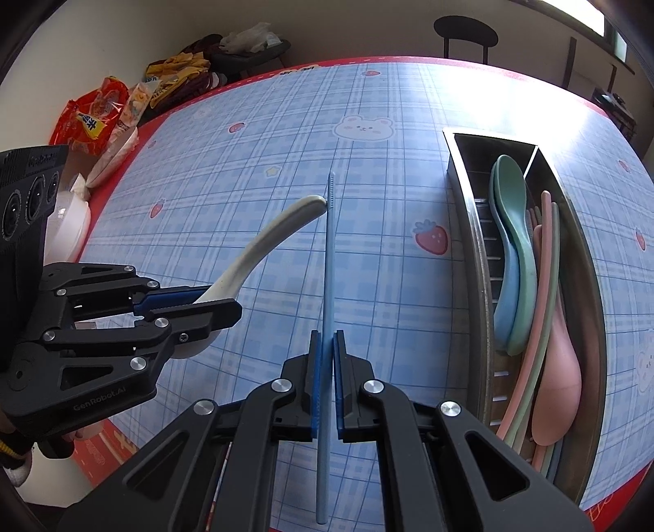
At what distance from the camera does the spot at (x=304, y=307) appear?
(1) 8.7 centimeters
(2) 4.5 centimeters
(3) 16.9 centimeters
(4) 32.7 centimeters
(3) 16.9 centimeters
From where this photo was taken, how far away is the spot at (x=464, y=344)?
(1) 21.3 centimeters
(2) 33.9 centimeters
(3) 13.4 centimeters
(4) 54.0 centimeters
(3) 13.4 centimeters
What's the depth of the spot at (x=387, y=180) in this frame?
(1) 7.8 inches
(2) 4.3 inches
(1) 7.8 inches
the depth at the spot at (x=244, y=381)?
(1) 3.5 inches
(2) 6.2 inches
(2) 6.2 inches
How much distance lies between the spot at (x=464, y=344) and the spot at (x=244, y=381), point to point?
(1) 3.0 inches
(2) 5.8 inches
(2) 5.8 inches
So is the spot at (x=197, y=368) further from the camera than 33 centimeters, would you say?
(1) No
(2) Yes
(1) No
